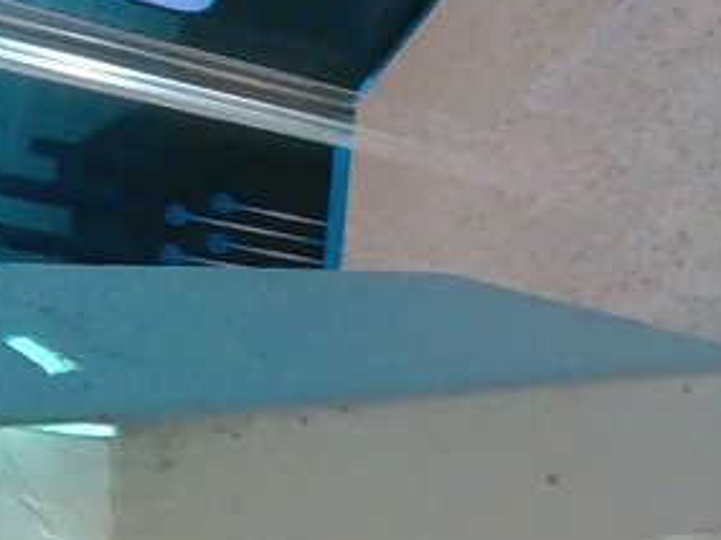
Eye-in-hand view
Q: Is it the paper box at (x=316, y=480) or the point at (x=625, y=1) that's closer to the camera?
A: the paper box at (x=316, y=480)
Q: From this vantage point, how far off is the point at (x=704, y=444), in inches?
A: approximately 7.5in
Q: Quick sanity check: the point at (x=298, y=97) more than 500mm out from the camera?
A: yes
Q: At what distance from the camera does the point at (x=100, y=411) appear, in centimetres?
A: approximately 11.1cm
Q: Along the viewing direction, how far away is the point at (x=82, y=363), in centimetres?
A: approximately 12.8cm
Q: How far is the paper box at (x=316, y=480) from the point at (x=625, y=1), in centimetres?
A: approximately 40.9cm
